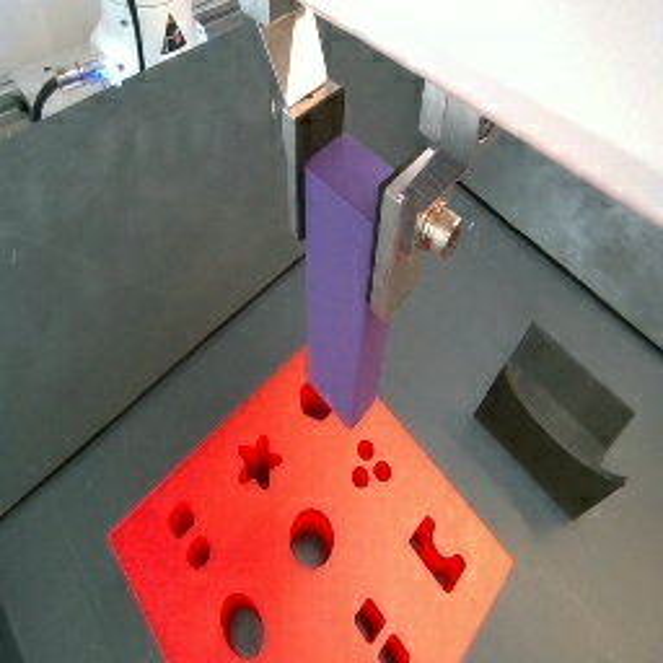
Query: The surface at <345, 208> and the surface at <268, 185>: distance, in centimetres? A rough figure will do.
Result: approx 37 cm
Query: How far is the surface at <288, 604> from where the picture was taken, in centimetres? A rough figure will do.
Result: It's 30 cm away.
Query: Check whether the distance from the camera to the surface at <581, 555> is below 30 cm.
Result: no
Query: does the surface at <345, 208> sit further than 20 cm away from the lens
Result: no
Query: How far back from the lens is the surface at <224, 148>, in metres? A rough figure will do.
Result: The depth is 0.44 m.
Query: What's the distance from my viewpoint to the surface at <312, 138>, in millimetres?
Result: Estimated at 136 mm.
